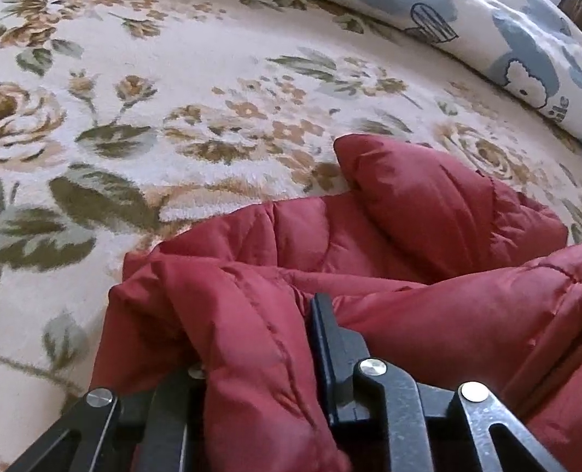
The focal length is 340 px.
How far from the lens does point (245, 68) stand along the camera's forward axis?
0.32 metres

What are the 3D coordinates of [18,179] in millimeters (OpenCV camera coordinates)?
(-203, -39, 188)

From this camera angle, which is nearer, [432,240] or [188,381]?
[188,381]

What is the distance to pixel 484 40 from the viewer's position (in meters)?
0.48

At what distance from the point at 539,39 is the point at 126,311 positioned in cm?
89.5

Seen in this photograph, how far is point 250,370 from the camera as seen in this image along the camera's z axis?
0.264 feet

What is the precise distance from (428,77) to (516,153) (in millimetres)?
185

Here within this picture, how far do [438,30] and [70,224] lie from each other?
611 mm

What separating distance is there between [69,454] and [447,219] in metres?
0.25

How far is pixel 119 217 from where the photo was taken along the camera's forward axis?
0.21m

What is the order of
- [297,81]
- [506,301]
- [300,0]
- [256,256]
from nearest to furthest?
[506,301] < [256,256] < [297,81] < [300,0]

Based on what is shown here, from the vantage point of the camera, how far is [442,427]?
7.1 cm

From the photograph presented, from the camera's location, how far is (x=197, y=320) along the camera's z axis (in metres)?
0.09

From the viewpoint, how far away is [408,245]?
0.23 metres

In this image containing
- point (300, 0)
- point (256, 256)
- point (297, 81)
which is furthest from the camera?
point (300, 0)

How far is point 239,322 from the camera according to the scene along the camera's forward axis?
91 mm

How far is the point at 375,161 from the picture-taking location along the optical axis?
0.24 meters

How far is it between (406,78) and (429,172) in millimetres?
259

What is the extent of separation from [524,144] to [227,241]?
539 mm

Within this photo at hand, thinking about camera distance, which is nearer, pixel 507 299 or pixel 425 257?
pixel 507 299

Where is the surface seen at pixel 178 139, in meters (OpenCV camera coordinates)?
(-0.091, -0.077, 0.252)

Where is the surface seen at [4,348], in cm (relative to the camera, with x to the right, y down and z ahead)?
(-17.2, 7.2, 14.1)
